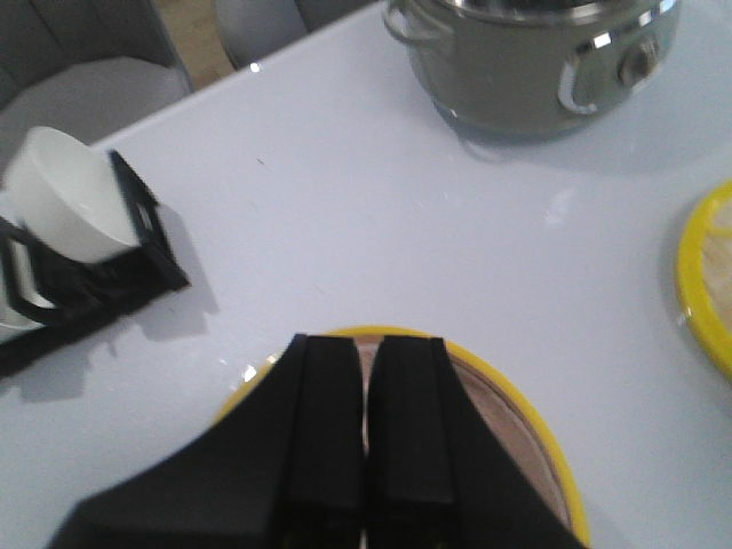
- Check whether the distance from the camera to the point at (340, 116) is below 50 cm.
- Nope
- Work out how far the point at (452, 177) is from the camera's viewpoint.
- About 55.7 cm.
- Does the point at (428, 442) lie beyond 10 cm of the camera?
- Nope
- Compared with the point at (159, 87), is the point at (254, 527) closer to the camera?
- Yep
